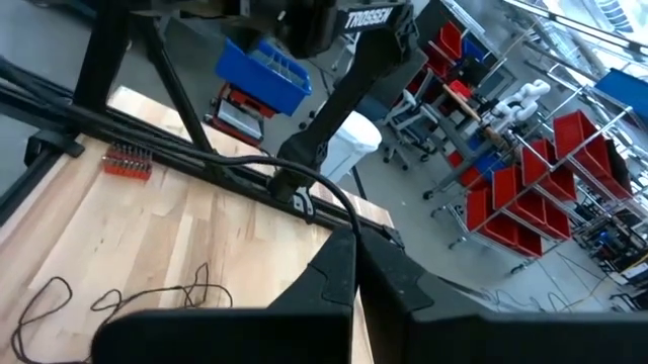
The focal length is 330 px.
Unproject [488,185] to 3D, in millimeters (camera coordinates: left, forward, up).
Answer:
(-1632, 3267, -19)

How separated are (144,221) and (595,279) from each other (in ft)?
21.109

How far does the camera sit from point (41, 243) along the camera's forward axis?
0.379 metres

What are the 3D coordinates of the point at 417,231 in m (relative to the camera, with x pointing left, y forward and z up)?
(-0.831, 2.957, -0.428)

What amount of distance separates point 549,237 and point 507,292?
0.721 meters

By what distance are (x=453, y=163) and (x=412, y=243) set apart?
1.407 m

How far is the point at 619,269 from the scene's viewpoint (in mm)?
4558

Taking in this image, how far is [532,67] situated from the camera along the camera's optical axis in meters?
4.724

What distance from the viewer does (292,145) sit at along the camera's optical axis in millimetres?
621

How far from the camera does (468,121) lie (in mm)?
3773

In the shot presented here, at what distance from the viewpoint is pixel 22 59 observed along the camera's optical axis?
1.509 metres

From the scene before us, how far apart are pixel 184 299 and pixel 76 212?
0.183 metres

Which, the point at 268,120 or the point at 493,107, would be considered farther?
the point at 493,107

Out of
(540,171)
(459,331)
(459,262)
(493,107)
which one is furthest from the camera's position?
(493,107)

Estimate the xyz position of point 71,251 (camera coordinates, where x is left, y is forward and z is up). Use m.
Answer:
(0.308, 0.392, -0.082)

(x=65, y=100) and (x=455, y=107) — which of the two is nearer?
(x=65, y=100)

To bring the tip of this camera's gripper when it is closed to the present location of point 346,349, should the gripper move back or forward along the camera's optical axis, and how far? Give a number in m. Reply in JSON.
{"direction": "back", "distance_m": 0.073}

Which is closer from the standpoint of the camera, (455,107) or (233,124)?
(233,124)

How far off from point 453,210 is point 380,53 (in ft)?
10.509

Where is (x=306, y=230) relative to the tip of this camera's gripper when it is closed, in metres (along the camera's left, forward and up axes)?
(0.052, 0.591, -0.080)

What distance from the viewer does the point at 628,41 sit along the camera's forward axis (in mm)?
3737

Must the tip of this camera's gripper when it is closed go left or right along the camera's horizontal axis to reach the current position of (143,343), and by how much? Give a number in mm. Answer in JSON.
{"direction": "left", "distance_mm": 30}

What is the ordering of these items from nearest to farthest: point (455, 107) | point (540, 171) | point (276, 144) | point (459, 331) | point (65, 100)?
point (459, 331)
point (65, 100)
point (276, 144)
point (540, 171)
point (455, 107)

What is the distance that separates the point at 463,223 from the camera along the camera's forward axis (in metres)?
3.222

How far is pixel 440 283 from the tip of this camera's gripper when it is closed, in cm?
4.3

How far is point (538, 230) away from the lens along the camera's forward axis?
319.7 centimetres

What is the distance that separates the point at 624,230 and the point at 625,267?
519 mm
